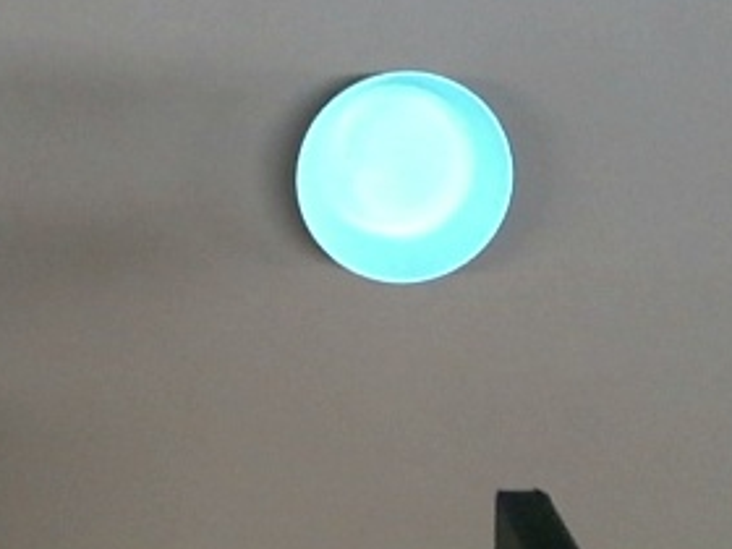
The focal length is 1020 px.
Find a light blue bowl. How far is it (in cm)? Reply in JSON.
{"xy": [406, 163], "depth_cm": 58.8}
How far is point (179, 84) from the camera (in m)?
0.587
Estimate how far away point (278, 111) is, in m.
0.589
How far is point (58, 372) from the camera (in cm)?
62.1
